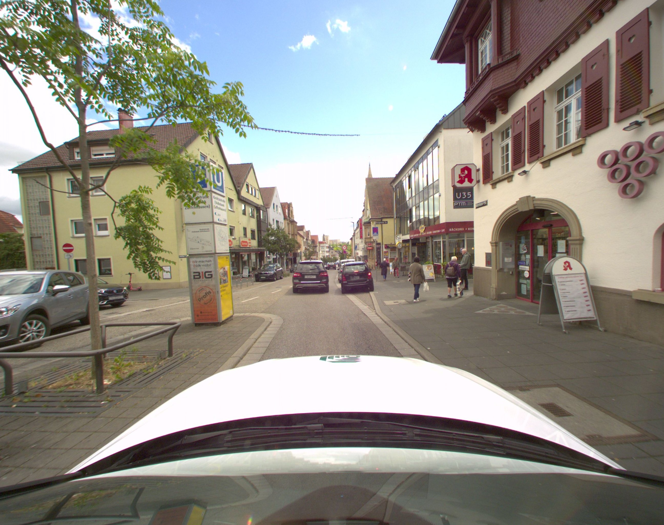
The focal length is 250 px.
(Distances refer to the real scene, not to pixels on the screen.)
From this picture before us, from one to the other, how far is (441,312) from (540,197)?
145 inches

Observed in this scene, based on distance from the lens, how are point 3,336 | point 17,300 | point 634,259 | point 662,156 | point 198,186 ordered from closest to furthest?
point 198,186
point 662,156
point 634,259
point 3,336
point 17,300

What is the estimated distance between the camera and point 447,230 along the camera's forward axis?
1583 centimetres

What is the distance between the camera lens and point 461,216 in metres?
17.7

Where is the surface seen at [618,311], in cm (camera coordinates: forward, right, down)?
(442, 502, 89)

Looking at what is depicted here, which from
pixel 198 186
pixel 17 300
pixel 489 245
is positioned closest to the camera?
pixel 198 186

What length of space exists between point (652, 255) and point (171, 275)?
830 inches

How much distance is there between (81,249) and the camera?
1780cm

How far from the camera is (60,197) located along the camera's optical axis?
17.8m

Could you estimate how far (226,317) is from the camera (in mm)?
6534

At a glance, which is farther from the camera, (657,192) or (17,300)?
(17,300)

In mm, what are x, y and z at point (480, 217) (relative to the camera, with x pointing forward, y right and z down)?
(8831, 5115, -1538)

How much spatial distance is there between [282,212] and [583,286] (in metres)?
46.1

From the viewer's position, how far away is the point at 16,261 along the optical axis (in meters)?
25.3

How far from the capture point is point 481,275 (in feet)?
28.8

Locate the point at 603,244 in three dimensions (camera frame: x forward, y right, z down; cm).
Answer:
(470, 504, -30)

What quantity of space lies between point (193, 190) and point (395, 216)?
3085cm

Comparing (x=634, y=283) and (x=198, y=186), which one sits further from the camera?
(x=634, y=283)

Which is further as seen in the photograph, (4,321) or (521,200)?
(521,200)

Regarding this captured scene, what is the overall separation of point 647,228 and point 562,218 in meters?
1.61

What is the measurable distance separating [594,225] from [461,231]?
1138 cm

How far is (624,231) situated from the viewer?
14.3ft

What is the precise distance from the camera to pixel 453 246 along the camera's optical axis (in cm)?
1869
